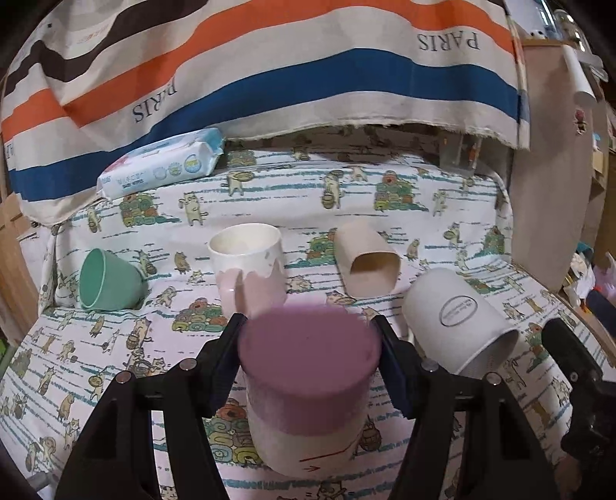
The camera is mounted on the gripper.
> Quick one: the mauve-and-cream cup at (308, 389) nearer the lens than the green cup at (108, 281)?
yes
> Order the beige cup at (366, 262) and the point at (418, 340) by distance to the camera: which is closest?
The point at (418, 340) sits closer.
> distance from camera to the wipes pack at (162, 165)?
That's 26.8 cm.
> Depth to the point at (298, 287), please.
Roughly 33.4 cm from the viewpoint.
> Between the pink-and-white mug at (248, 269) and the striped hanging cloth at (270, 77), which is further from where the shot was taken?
the striped hanging cloth
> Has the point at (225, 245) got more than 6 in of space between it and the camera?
yes
